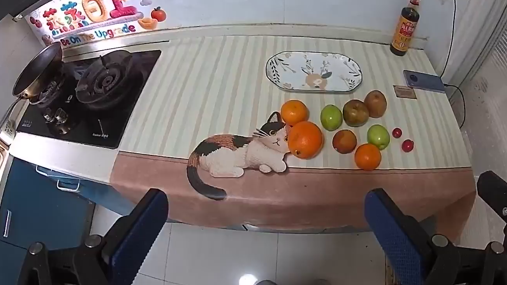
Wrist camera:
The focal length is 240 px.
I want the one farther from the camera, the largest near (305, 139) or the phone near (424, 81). The phone.
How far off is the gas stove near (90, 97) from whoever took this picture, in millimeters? 641 mm.
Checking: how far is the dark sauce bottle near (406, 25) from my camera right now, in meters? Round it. 0.62 m.
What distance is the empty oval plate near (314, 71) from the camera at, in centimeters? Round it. 68 cm.
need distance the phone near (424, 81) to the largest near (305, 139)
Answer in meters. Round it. 0.49 m.
